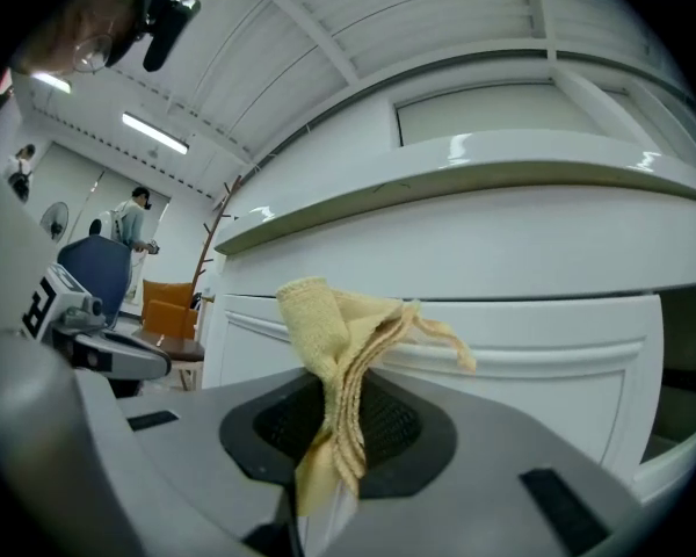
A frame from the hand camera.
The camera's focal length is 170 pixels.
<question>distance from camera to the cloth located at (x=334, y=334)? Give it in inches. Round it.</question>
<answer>Its depth is about 4 inches.</answer>
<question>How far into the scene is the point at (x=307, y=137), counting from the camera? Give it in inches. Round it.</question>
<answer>Close to 68 inches.</answer>
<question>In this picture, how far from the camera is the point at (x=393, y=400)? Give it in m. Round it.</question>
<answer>I'd say 0.07 metres.</answer>
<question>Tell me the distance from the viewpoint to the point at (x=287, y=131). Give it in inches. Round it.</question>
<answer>That's 72 inches.</answer>
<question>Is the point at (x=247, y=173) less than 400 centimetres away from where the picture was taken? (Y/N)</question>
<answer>Y</answer>
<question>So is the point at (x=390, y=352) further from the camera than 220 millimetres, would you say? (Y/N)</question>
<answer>N</answer>
